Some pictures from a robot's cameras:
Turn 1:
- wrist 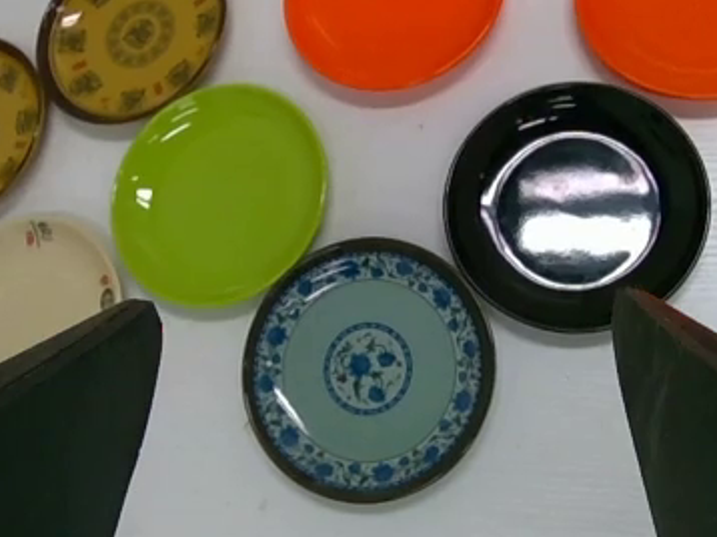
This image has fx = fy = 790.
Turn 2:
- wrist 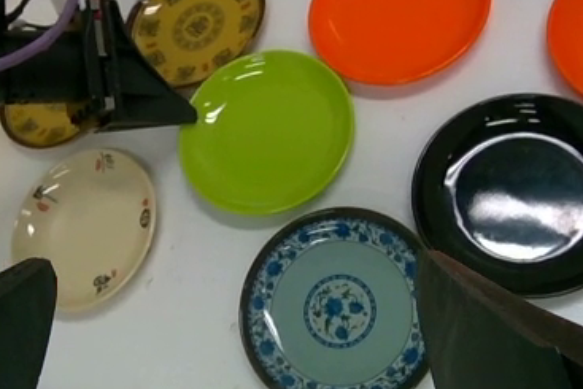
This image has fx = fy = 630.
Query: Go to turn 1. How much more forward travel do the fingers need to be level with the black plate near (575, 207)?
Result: Around 22.0 centimetres forward.
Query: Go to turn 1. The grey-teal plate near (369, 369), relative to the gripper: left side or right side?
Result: Should be left.
